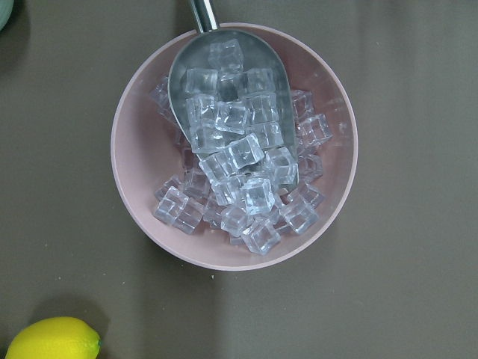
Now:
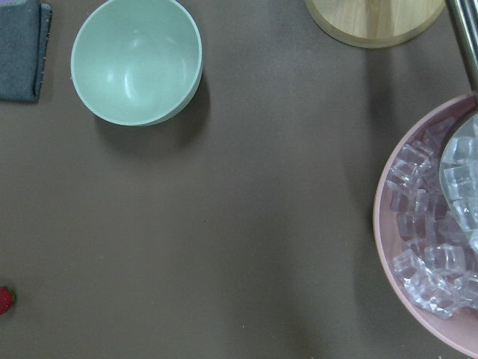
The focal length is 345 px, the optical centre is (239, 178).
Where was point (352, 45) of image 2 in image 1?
out of view
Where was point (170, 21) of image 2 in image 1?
out of view
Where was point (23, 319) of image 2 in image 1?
out of view
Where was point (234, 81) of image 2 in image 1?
[53, 14]
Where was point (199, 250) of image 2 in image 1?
[10, 174]
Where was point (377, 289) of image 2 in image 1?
hidden
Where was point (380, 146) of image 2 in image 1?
hidden
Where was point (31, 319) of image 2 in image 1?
out of view
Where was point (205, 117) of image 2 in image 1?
[23, 48]
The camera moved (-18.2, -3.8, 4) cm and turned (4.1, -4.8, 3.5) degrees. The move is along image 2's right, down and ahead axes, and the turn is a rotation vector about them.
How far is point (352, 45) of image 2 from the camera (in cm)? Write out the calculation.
In image 1: out of view, so can't triangulate
Estimated depth ≈ 36.2 cm
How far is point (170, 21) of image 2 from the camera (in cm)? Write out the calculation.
In image 1: out of view, so can't triangulate
Estimated depth ≈ 35.8 cm
